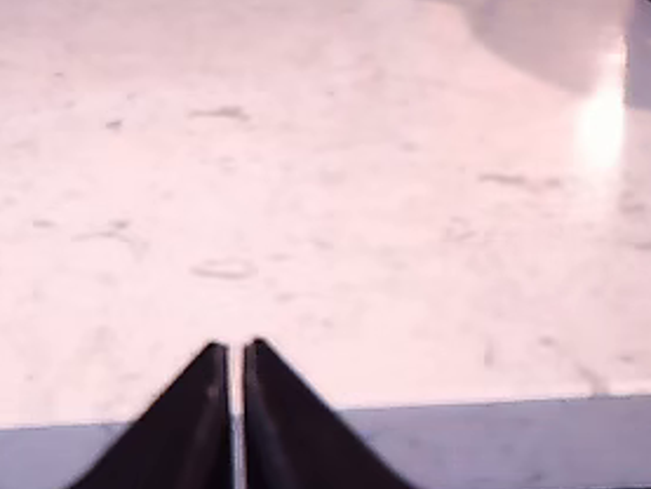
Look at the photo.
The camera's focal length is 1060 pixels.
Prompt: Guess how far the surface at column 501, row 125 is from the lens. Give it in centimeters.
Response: 26.8

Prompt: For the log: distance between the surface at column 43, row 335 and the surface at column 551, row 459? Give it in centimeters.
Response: 8.7

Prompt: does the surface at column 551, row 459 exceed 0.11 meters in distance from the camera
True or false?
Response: True.

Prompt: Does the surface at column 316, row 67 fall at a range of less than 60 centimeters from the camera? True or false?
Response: True.

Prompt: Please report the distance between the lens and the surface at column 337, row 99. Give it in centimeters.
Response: 28.8

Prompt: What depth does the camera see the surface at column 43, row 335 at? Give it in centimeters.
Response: 18.5

